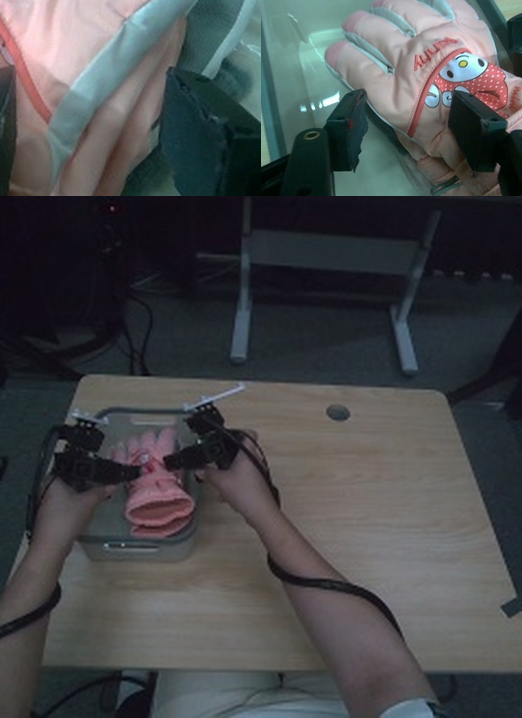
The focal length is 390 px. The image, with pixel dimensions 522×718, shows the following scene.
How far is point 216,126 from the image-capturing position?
3.15 inches

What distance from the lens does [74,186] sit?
0.115 m

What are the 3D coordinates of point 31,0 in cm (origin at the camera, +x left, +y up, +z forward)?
(2.8, 2.7, 10.7)

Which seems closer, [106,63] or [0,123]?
[0,123]

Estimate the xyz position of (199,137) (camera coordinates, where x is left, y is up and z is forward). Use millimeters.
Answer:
(-14, -8, 87)

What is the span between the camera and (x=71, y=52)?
0.098 meters

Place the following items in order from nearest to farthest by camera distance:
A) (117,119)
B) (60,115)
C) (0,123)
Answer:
(0,123) < (60,115) < (117,119)

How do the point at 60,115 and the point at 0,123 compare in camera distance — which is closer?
the point at 0,123

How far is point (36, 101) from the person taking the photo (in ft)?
0.318

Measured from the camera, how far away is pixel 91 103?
10.4 cm

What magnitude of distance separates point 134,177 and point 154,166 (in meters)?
0.011

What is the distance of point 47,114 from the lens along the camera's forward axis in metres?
0.097

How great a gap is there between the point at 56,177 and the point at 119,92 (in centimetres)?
3.1

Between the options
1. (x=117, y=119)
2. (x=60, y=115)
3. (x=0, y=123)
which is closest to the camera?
(x=0, y=123)

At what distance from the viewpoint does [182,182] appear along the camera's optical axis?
9.5cm

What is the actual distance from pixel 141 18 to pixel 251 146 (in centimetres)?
4.6

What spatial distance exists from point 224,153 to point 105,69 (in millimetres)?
39

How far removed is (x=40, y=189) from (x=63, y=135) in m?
0.015

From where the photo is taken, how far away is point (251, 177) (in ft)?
0.259

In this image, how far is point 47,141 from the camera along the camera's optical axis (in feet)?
0.325

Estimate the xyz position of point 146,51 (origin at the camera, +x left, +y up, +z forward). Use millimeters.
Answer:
(-4, 14, 120)

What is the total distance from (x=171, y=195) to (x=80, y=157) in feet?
0.318

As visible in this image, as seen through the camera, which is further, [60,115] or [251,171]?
[60,115]
